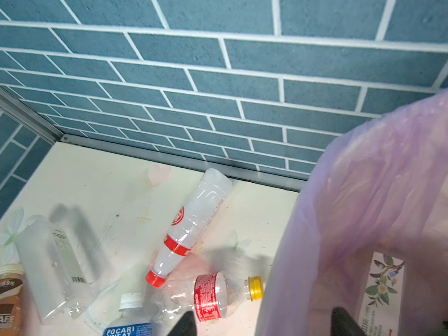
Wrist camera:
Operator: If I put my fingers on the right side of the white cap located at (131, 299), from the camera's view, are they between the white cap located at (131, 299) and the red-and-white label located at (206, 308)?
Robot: Yes
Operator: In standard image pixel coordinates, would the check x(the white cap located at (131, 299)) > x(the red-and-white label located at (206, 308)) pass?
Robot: No
